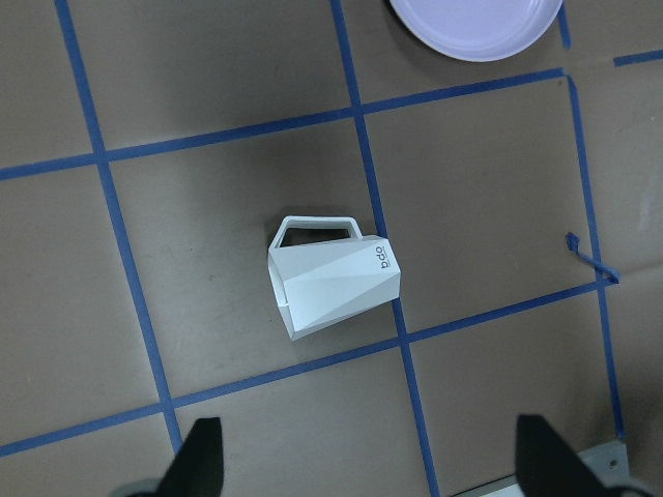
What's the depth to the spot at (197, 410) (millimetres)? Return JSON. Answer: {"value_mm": 463}
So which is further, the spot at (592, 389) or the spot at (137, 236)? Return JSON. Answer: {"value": "spot at (592, 389)"}
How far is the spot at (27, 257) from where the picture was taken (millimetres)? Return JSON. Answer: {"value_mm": 419}
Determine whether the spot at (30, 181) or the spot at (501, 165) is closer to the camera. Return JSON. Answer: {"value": "spot at (30, 181)"}
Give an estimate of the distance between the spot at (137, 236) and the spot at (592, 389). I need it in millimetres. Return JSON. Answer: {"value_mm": 523}
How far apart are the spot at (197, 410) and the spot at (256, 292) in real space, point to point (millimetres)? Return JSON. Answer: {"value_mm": 128}
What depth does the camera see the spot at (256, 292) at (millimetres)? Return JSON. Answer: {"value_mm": 464}
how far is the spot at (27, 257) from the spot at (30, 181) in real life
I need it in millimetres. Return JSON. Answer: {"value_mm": 66}
